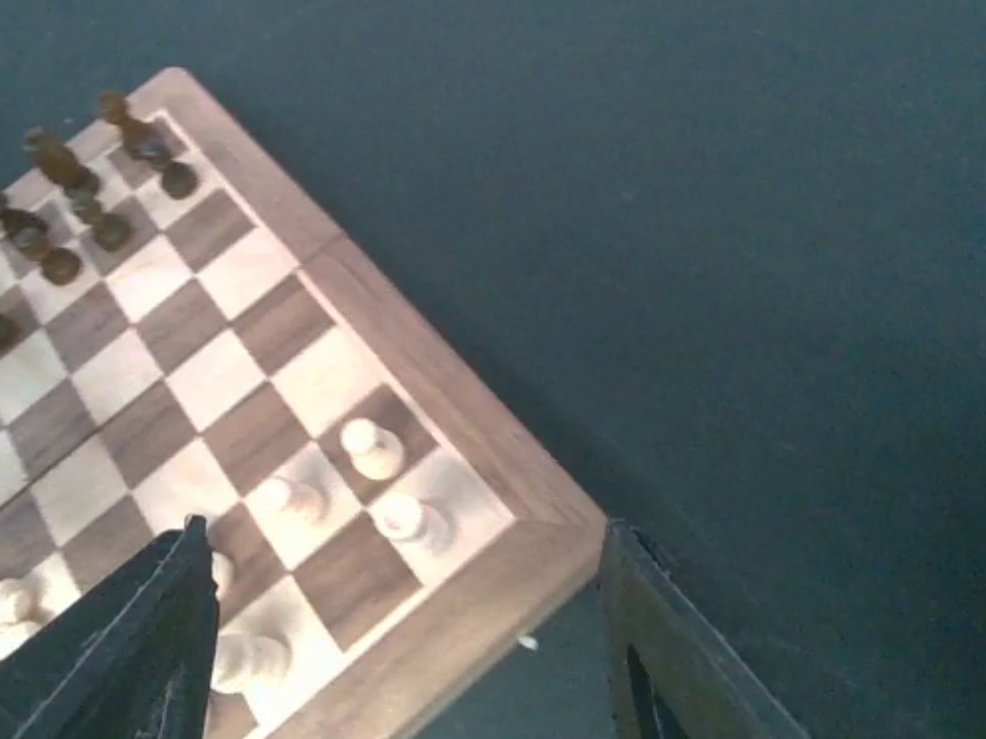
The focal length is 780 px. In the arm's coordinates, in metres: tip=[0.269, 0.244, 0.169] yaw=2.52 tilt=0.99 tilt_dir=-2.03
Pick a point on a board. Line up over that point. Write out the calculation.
Board: pixel (208, 353)
Where the gripper would land: (533, 669)
Error right in the image ~ -0.106 m
Error up in the image ~ 0.104 m
Image right, in the arm's axes = (cos(yaw), sin(yaw)) = (cos(2.52), sin(2.52)) = (-0.813, 0.582)
Image up, in the arm's axes = (-sin(yaw), cos(yaw)) = (-0.582, -0.813)
Move = error right * image right + error up * image up = -0.106 * (-0.813, 0.582) + 0.104 * (-0.582, -0.813) = (0.026, -0.146) m
Goal = tip + move = (0.269, 0.244) + (0.026, -0.146) = (0.295, 0.098) m
Distance to move = sqrt(0.026**2 + (-0.146)**2) = 0.148 m
Lined up before moving (within 0.02 m)? 0.148 >= 0.02, so no
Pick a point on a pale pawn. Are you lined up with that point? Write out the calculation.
Pale pawn: pixel (377, 452)
Where the gripper would land: (533, 669)
Error right in the image ~ -0.038 m
Error up in the image ~ 0.056 m
Image right, in the arm's axes = (cos(yaw), sin(yaw)) = (cos(2.52), sin(2.52)) = (-0.813, 0.582)
Image up, in the arm's axes = (-sin(yaw), cos(yaw)) = (-0.582, -0.813)
Move = error right * image right + error up * image up = -0.038 * (-0.813, 0.582) + 0.056 * (-0.582, -0.813) = (-0.002, -0.068) m
Goal = tip + move = (0.269, 0.244) + (-0.002, -0.068) = (0.267, 0.176) m
Distance to move = sqrt((-0.002)**2 + (-0.068)**2) = 0.068 m
Lined up (within 0.02 m)? 0.068 >= 0.02, so no
